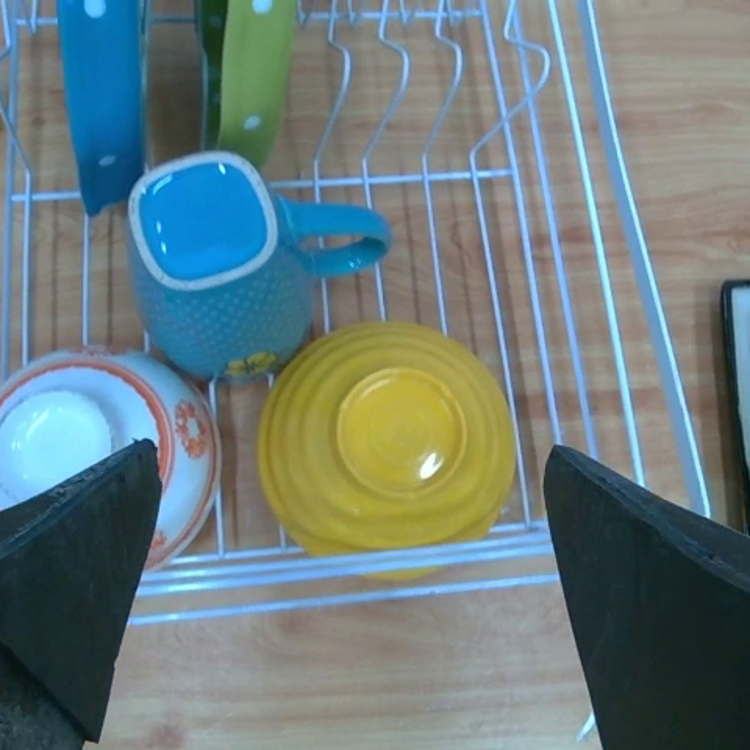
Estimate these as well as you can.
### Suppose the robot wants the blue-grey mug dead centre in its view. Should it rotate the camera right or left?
left

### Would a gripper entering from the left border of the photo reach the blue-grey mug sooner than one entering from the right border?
yes

